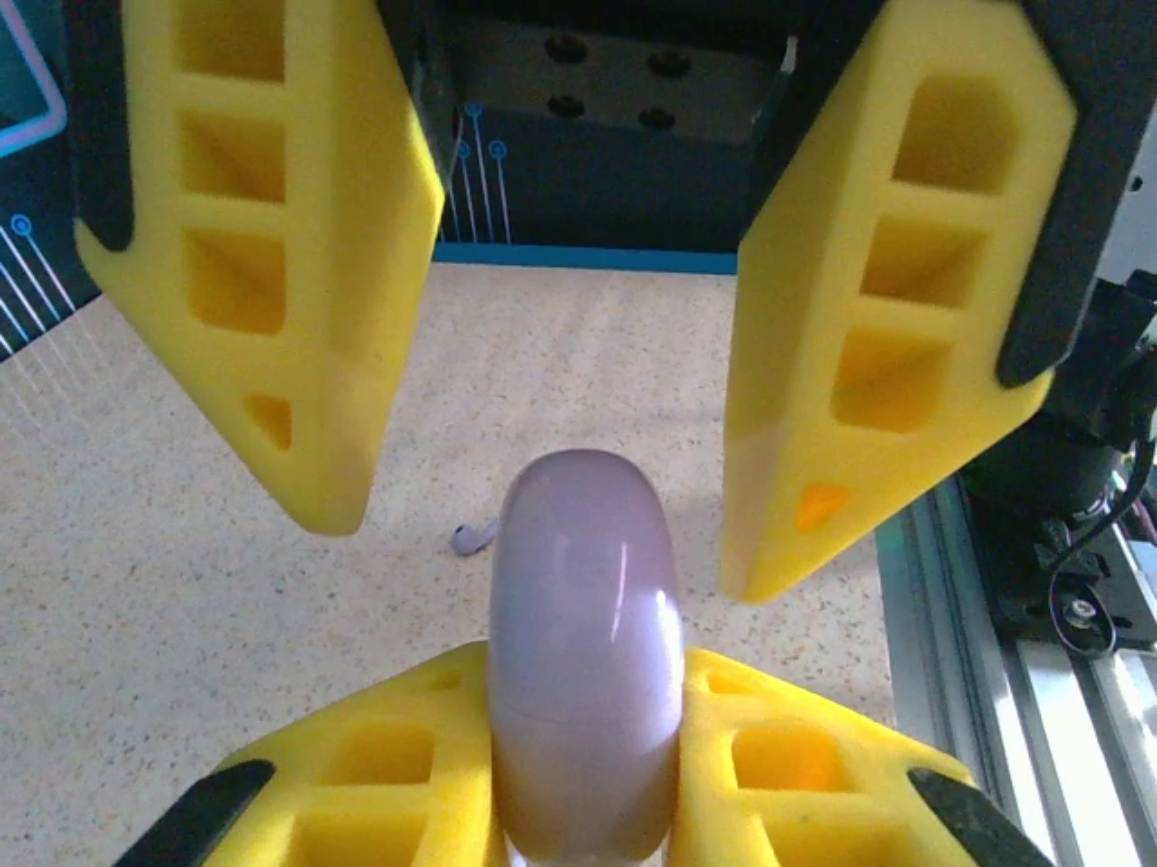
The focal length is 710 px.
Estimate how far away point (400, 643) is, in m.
0.359
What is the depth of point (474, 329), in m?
0.592
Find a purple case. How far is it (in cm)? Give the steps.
Pixel: (588, 633)
Edges: (487, 657), (682, 657)
Size in pixels = 682 − 487 = 195 px
Actual size ≈ 1.9 cm
Distance = focal length × actual size / size in pixels = 710 × 1.9 / 195 = 6.9 cm
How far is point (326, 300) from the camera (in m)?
0.070
